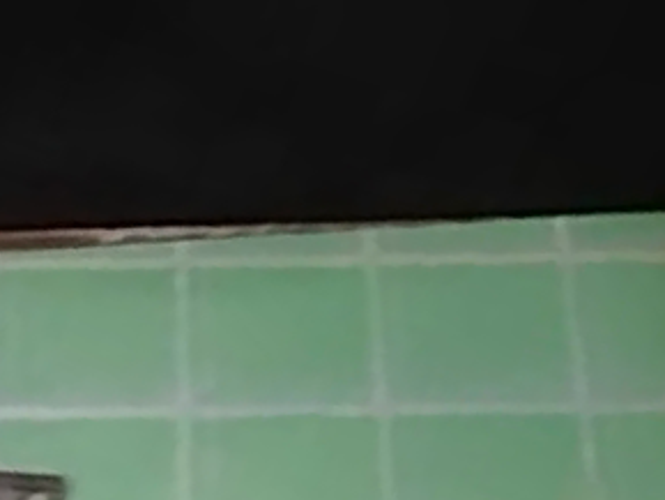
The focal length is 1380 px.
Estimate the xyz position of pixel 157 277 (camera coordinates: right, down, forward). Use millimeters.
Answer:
(-43, 7, 343)

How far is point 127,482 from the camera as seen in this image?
0.324 metres

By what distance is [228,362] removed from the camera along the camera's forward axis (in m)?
0.339

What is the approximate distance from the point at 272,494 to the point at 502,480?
0.178 ft

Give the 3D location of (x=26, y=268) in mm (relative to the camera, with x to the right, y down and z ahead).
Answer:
(-76, 5, 340)

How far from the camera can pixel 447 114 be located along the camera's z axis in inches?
16.17

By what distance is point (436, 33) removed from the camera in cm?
41.6

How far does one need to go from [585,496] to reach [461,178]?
4.15 inches

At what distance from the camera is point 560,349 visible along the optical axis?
13.82 inches

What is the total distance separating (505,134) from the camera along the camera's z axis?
15.88 inches

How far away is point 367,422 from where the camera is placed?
338 millimetres

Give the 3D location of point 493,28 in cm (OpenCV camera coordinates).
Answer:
(4.5, -6.3, 41.1)

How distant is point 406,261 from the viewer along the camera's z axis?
0.351 meters

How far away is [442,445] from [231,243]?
72 millimetres

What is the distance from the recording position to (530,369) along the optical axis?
34.8 centimetres

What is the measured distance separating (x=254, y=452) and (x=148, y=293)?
4.7 cm
